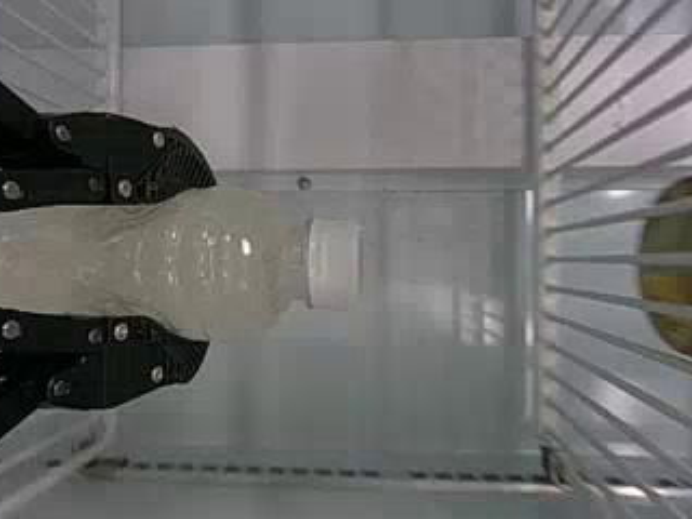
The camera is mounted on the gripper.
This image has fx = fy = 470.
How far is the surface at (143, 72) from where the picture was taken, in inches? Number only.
12.4

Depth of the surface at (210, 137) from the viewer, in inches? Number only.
12.3

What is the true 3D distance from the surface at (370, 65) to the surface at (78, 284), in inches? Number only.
8.8

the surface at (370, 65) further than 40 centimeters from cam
No.

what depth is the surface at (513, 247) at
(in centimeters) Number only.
31.5

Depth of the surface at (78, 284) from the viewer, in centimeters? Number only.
15.1

